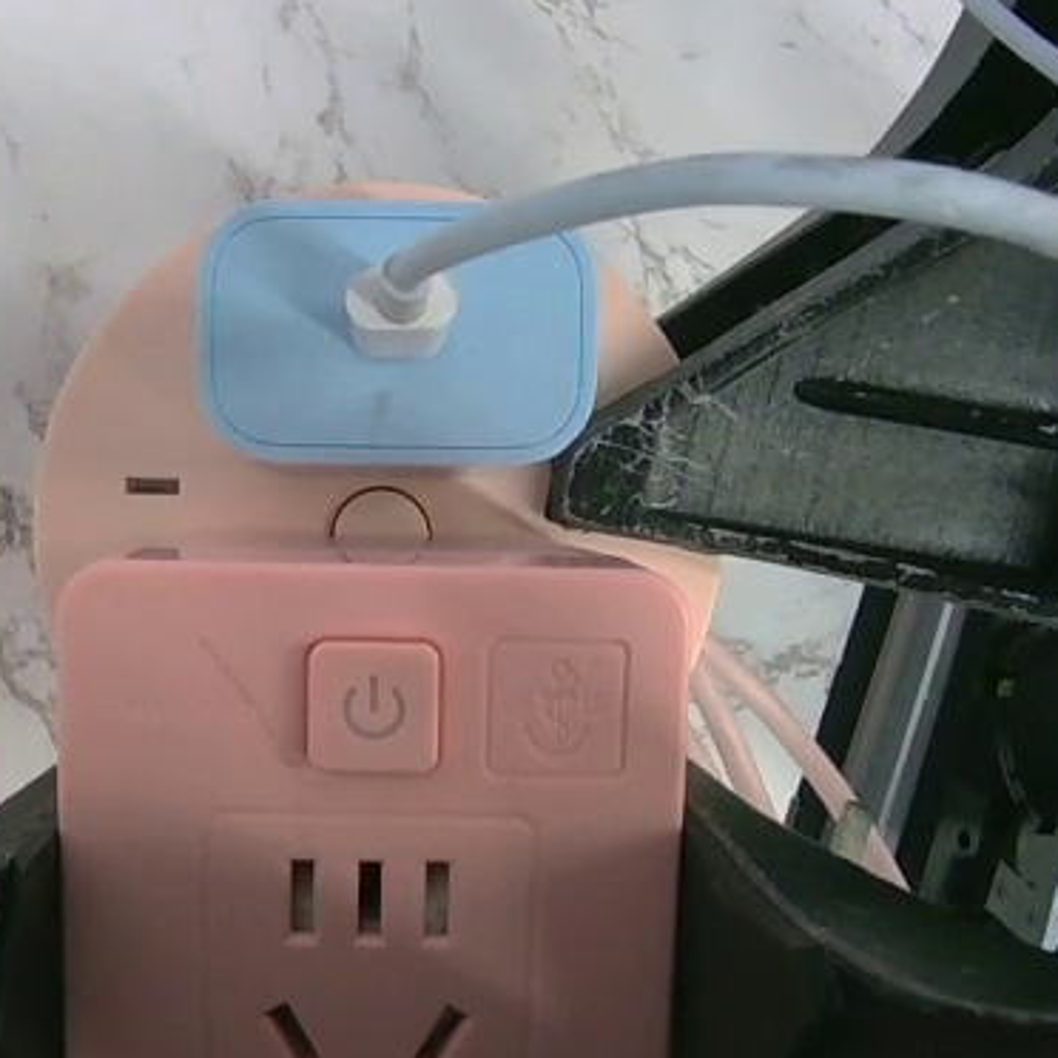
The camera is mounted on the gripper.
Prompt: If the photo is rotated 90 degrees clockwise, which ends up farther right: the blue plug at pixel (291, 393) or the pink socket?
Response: the blue plug

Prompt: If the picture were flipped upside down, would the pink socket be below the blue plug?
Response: no

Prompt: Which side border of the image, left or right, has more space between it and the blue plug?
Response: right

